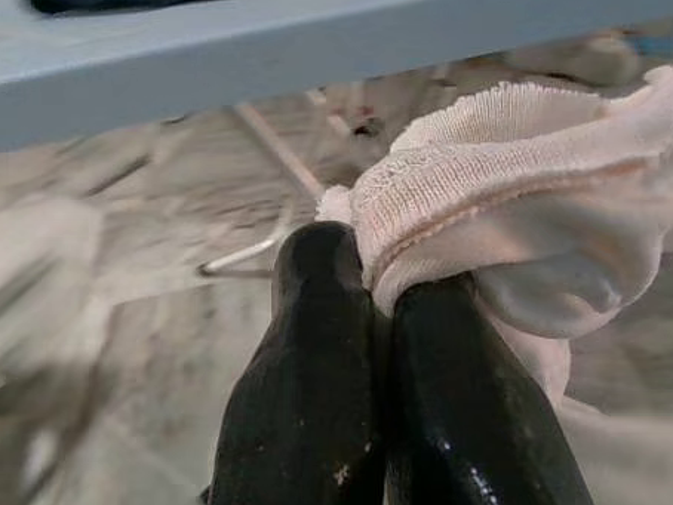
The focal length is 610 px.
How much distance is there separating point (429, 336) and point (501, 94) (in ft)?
0.138

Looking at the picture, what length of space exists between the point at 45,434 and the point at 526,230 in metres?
1.124

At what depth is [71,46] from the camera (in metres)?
0.333

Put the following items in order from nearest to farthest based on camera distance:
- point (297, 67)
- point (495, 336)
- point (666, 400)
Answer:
point (495, 336)
point (297, 67)
point (666, 400)

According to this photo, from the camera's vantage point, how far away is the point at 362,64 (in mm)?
342

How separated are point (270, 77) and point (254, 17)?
0.112 ft

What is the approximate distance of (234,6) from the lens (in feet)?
1.119

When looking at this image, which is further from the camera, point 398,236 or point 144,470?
point 144,470

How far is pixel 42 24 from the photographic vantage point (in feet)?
1.205

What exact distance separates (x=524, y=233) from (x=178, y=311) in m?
1.183

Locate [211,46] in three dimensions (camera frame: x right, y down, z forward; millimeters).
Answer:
(-68, -112, 320)

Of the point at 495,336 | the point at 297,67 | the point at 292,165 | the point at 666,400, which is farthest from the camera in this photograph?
the point at 666,400

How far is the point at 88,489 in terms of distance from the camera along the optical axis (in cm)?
93.9

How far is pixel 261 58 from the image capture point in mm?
329

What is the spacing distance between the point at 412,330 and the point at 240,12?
1.021ft

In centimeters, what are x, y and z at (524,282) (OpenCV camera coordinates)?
(2.4, 0.4, 7.8)

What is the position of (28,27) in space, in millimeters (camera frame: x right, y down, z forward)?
(-193, -141, 366)

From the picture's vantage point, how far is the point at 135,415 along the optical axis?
1.027m

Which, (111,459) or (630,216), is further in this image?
(111,459)

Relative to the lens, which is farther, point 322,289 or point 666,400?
point 666,400

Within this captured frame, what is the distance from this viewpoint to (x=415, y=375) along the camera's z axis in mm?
63

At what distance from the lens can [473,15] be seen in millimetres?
335
